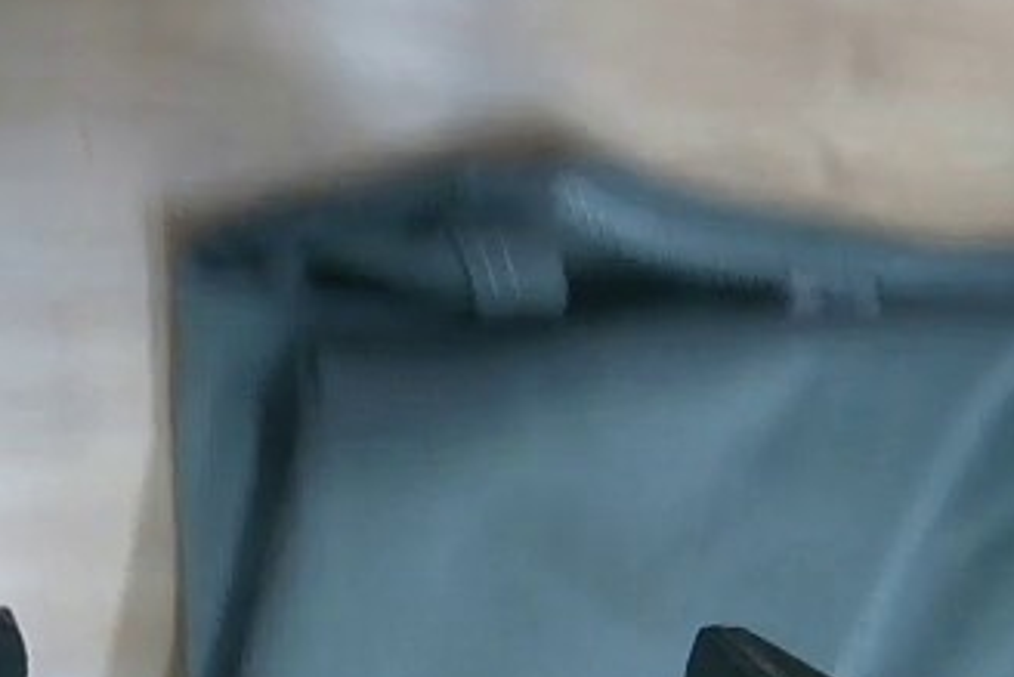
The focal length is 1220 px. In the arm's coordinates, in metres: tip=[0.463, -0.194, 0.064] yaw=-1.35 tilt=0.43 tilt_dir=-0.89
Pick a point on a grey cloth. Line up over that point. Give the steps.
Grey cloth: pixel (530, 418)
Going straight down, the gripper lands at: (297, 504)
Error right in the image ≈ 0.038 m
Error up in the image ≈ 0.003 m
Image right, in the arm's axes = (cos(yaw), sin(yaw)) = (cos(-1.35), sin(-1.35)) = (0.219, -0.976)
Image up, in the arm's axes = (-sin(yaw), cos(yaw)) = (0.976, 0.219)
Move = error right × image right + error up × image up = 0.038 × (0.219, -0.976) + 0.003 × (0.976, 0.219) = (0.011, -0.036) m
Goal = tip + move = (0.463, -0.194) + (0.011, -0.036) = (0.474, -0.230) m
Distance to move = √(0.011² + (-0.036)²) = 0.038 m
Lined up to begin with (within 0.02 m)? 0.038 ≥ 0.02, so no
